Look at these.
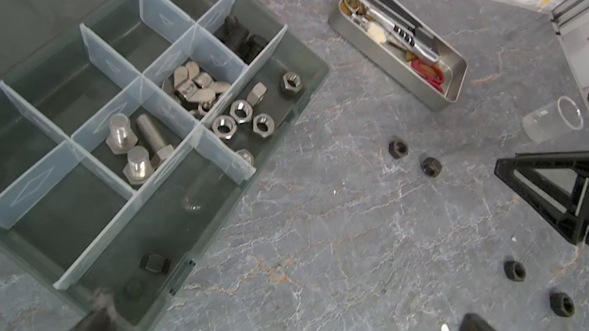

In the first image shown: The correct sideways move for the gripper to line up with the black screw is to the right.
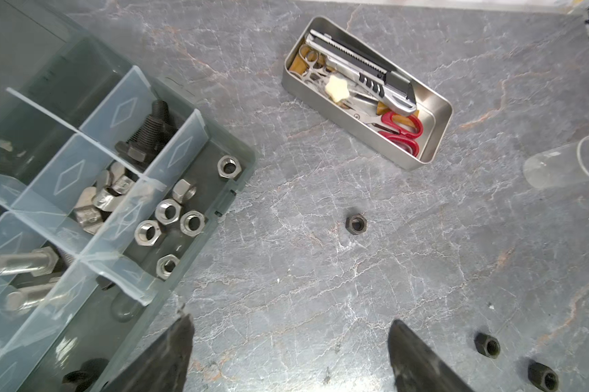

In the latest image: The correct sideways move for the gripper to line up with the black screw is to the left.
